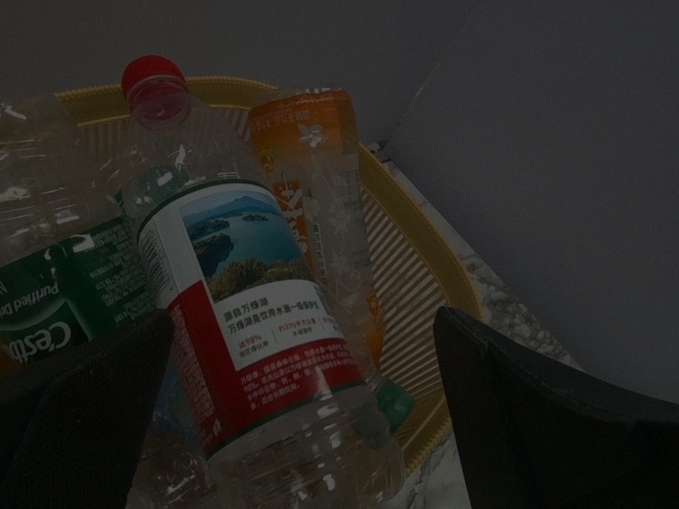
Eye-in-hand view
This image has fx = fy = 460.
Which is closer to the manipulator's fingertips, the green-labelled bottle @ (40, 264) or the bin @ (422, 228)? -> It's the green-labelled bottle.
